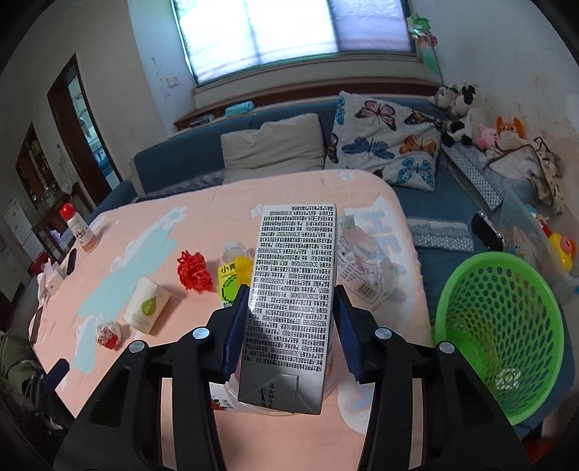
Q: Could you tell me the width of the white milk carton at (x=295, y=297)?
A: About 1.5 in, judging by the image.
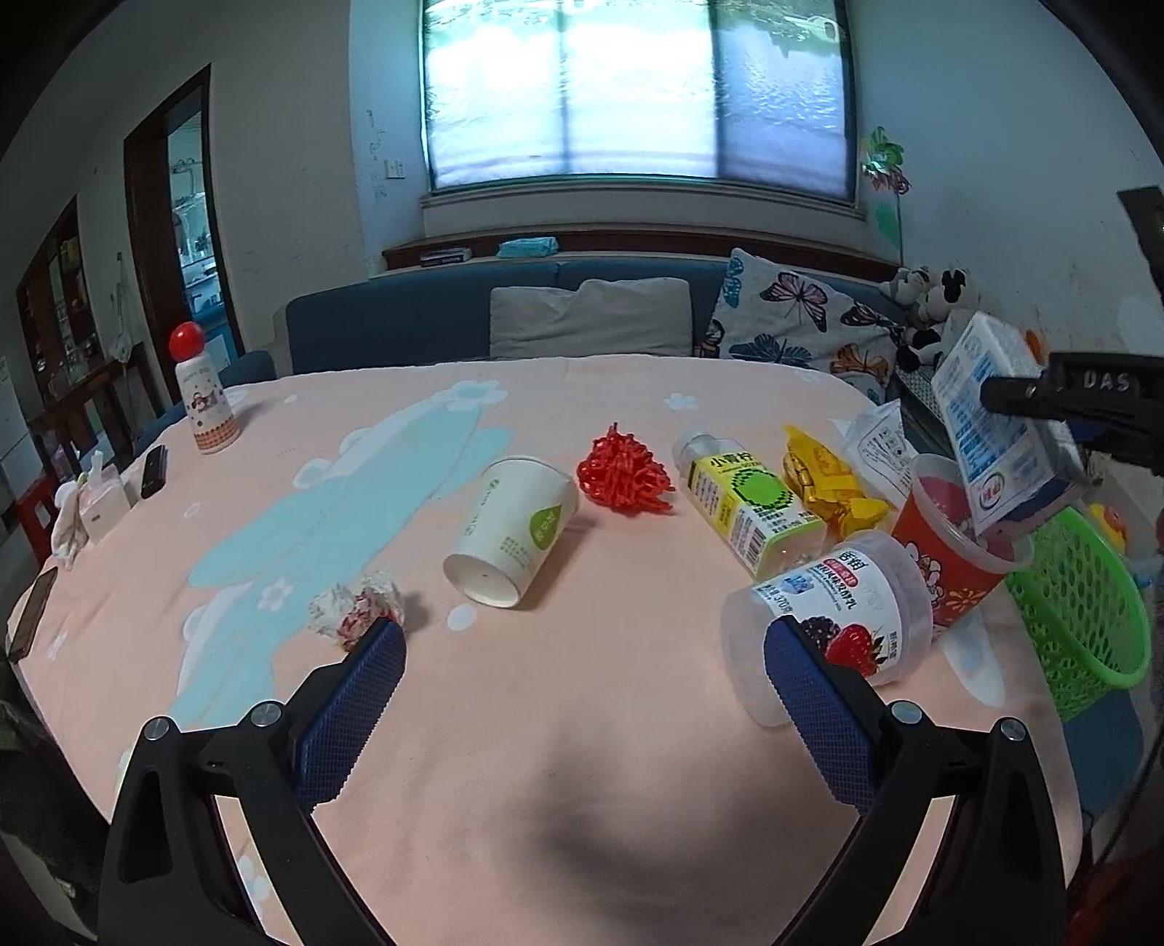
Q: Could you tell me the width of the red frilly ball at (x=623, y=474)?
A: About 2.1 in, judging by the image.
